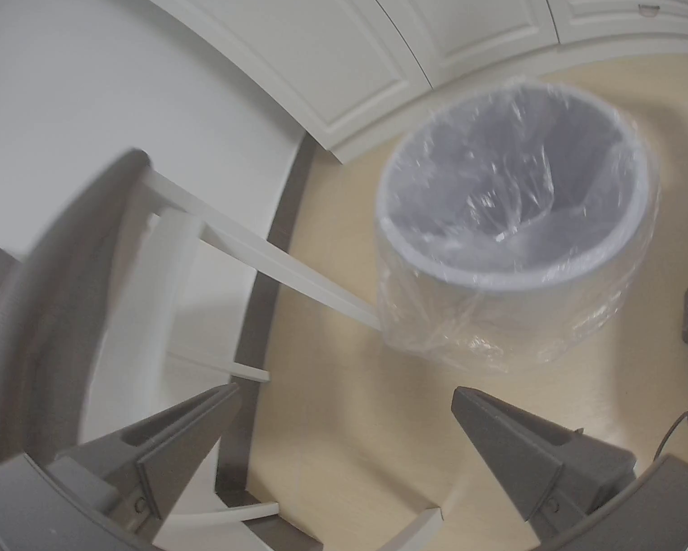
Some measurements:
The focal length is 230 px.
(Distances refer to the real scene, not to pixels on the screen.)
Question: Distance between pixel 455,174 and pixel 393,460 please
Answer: Straight line: 0.413 m.

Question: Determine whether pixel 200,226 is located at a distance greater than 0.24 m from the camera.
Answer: no

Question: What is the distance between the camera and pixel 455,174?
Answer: 0.231 m, roughly.

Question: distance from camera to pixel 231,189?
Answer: That's 0.671 m.

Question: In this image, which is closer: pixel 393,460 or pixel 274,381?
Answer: Pixel 393,460 is nearer the lens.

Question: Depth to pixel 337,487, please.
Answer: It's 0.333 m away.

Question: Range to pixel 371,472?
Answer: Around 0.313 m.

